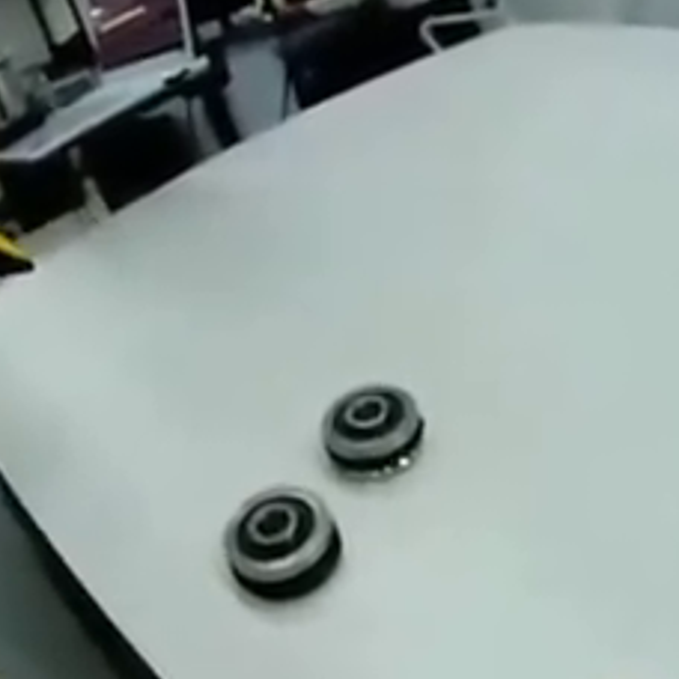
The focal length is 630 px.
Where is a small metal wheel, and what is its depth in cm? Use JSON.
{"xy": [281, 537], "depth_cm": 22.3}
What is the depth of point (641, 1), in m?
1.733
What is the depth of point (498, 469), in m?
0.241
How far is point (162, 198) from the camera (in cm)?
66.0
